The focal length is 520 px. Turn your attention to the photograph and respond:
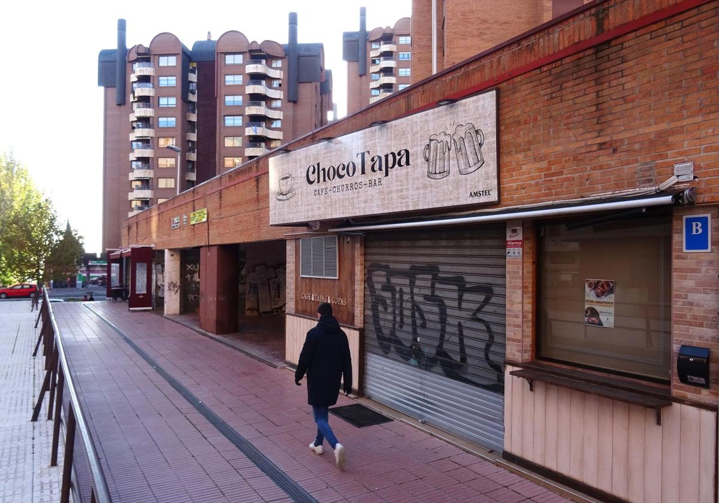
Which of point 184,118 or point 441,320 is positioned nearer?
point 441,320

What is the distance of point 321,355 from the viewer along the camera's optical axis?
19.2 feet

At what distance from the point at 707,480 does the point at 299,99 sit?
6155cm

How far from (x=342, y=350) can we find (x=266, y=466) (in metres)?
1.51

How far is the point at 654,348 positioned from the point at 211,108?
6288 cm

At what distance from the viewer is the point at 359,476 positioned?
5.47m

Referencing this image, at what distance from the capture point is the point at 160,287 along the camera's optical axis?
2667 cm

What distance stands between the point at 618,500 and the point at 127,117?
6841 centimetres

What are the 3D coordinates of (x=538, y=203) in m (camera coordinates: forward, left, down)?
(5.46, -1.89, -0.50)

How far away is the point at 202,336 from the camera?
16.1 meters

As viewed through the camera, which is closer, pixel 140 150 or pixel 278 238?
pixel 278 238

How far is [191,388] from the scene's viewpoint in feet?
30.3

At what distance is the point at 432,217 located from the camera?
6.90 metres

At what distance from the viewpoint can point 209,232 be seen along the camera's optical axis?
16812 millimetres

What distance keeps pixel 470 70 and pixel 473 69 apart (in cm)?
5

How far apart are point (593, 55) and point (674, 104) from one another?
3.40 ft

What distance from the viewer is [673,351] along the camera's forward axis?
4.32 meters

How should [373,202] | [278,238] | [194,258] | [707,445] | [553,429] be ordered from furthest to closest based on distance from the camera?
[194,258] > [278,238] > [373,202] > [553,429] > [707,445]

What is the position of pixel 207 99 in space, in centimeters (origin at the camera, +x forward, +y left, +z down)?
(6178, 1820, -1820)

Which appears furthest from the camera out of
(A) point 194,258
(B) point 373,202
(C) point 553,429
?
(A) point 194,258

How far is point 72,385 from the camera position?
477 centimetres

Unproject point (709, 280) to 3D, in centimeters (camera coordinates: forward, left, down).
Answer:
(409, -276, 23)

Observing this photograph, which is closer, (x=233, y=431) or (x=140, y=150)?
(x=233, y=431)
